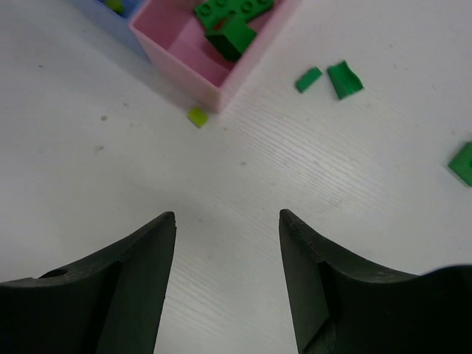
<question>Which way should a virtual pan shift the view, right or left, so that the light blue bin seen at (96, 10) drifts toward the centre?</question>
<answer>Left</answer>
<question>Starting at the middle of the photo, does the path to the light blue bin seen at (96, 10) head away from or towards the left border?</question>
<answer>Towards</answer>
